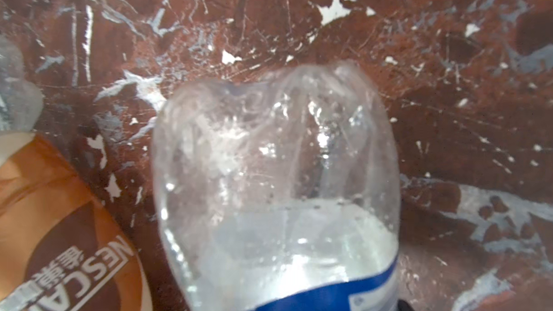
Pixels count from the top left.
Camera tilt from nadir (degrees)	23
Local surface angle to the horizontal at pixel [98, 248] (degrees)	90
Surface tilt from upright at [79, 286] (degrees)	27
